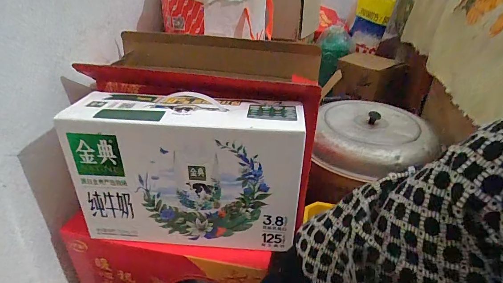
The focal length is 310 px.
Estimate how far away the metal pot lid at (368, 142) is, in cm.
73.5
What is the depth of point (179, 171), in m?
0.420
